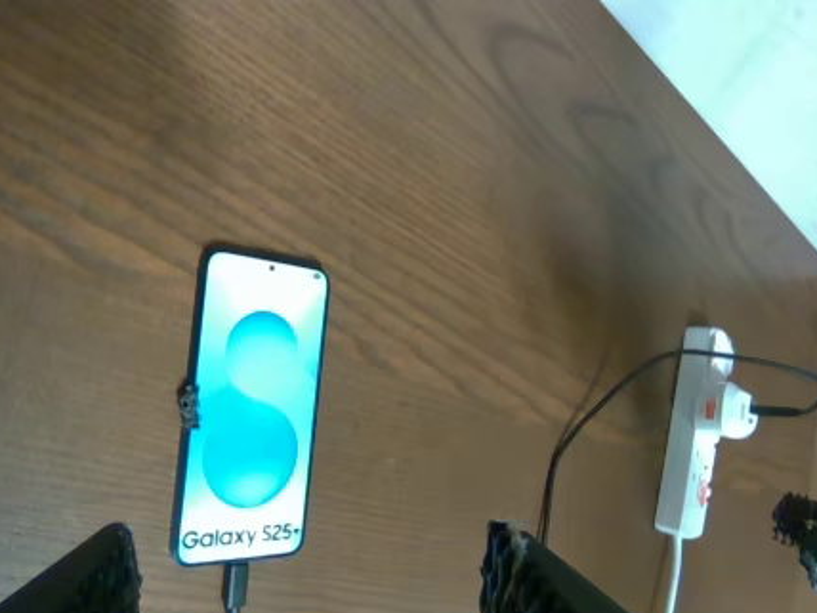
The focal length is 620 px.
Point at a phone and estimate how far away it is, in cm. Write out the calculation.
Pixel: (264, 289)
Endpoints: (235, 560), (266, 252)
Size in the image = √((266 - 235)² + (560 - 252)²) = 310 px
Real size ≈ 15.9 cm
Depth = focal length × real size / size in the image = 620 × 15.9 / 310 = 31.8 cm
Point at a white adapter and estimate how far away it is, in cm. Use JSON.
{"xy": [712, 413], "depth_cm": 56.6}
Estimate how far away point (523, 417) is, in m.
0.468
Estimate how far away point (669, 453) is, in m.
0.601
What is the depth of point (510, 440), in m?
0.460
